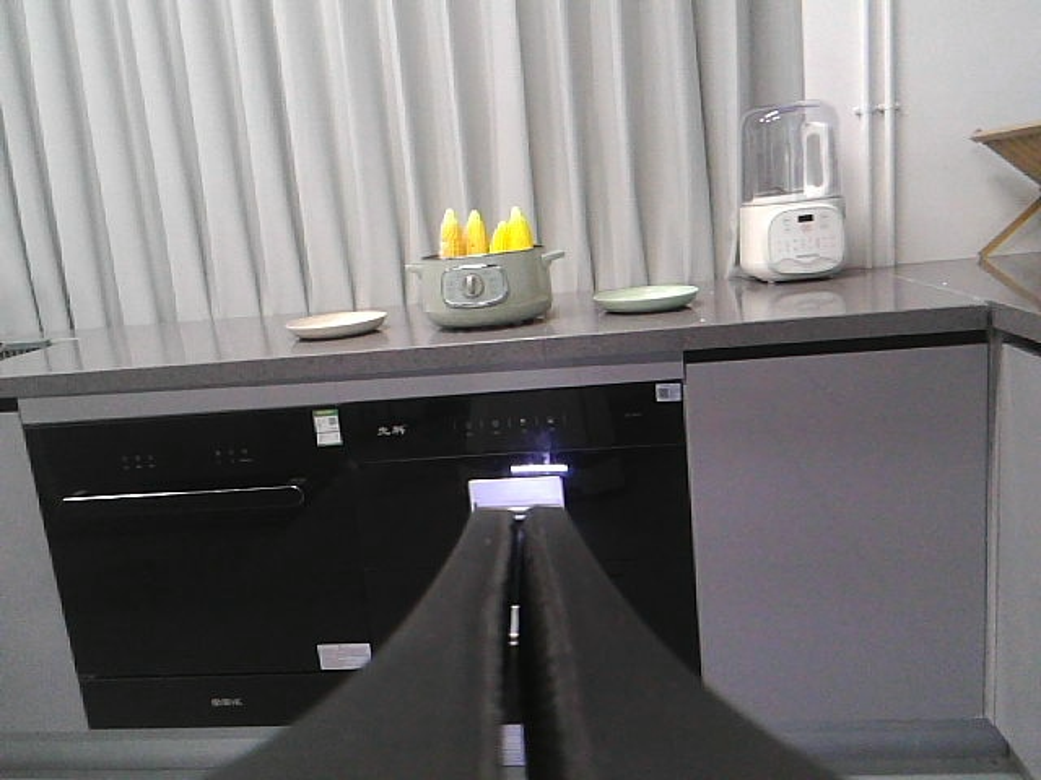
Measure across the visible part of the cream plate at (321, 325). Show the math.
Physical size ≈ 17.6 cm
Opposite edges: (288, 328), (382, 321)
Apparent size = √((382 − 288)² + (328 − 321)²) = 94 px
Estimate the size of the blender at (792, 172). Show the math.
Physical size ≈ 35.5 cm
Opposite edges: (792, 104), (792, 278)
Apparent size = 278 − 104 = 174 px
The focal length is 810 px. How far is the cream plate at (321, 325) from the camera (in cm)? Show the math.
Distance from the camera = focal length × physical size / apparent size = 810 × 17.6 / 94 = 151.7 cm
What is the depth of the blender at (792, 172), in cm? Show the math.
Distance from the camera = focal length × physical size / apparent size = 810 × 35.5 / 174 = 165.3 cm
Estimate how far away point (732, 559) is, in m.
1.368
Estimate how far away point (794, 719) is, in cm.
142.3
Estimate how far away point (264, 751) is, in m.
0.064
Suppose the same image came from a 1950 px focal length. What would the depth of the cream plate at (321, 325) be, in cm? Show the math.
Distance from the camera = focal length × physical size / apparent size = 1950 × 17.6 / 94 = 365.1 cm
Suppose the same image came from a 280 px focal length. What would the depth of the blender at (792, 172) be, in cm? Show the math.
Distance from the camera = focal length × physical size / apparent size = 280 × 35.5 / 174 = 57.1 cm
